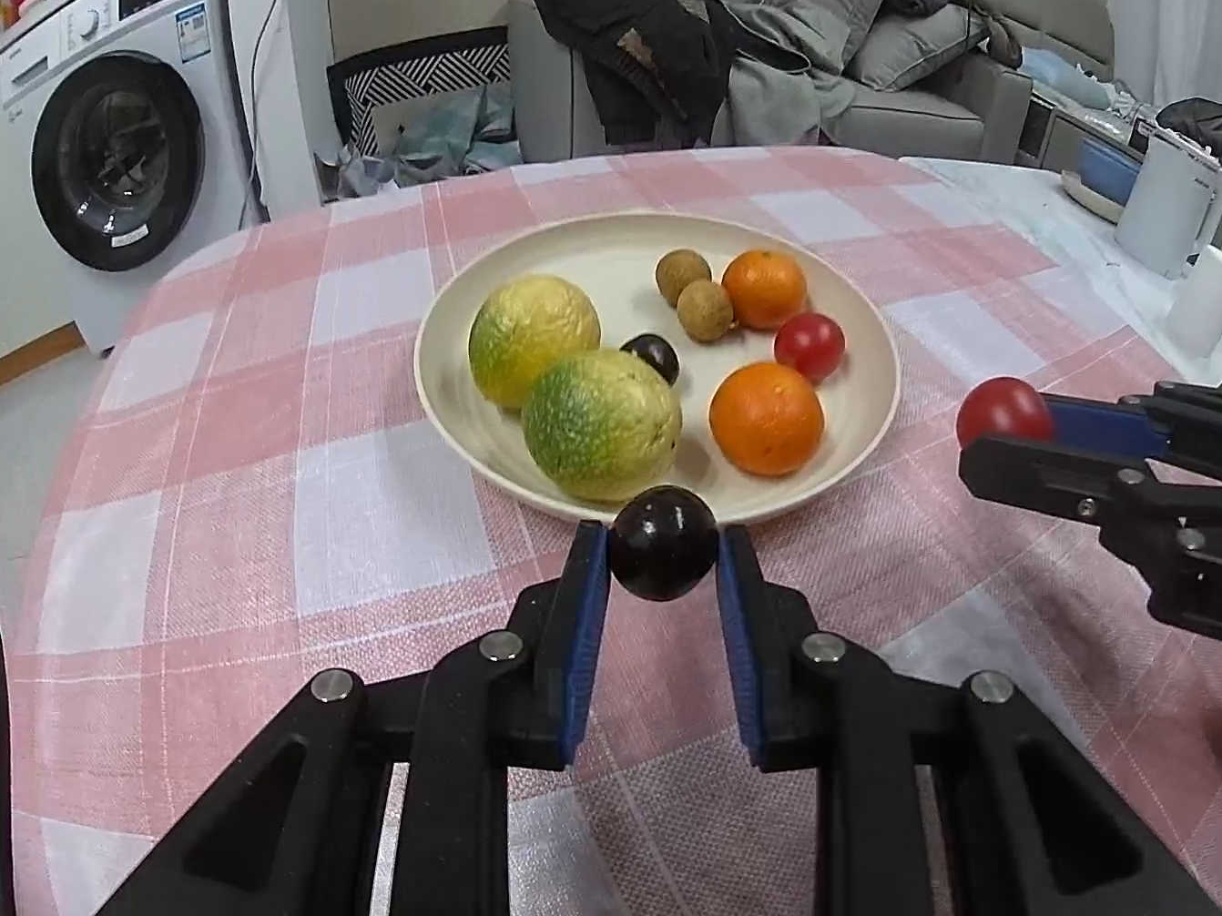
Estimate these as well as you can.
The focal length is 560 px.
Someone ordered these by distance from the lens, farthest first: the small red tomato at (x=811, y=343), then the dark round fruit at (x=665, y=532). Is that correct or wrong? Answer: correct
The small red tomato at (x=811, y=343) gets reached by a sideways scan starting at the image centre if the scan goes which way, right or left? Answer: right
